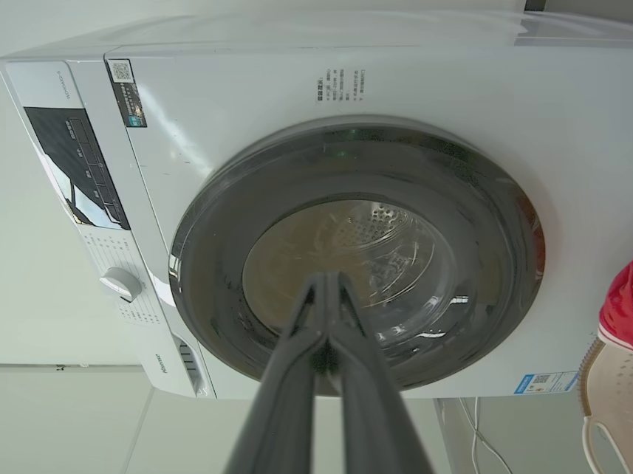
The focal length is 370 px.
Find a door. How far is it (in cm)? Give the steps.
Location: (503, 244)
Opposite edges: (176, 239), (541, 262)
Span in the image = √((541 − 176)² + (262 − 239)²) = 366 px
Actual span ≈ 44.6 cm
Depth = focal length × actual span / span in the image = 370 × 44.6 / 366 = 45.1 cm
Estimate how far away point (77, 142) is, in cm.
40.3
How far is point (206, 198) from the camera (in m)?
0.39
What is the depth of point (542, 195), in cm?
44.2
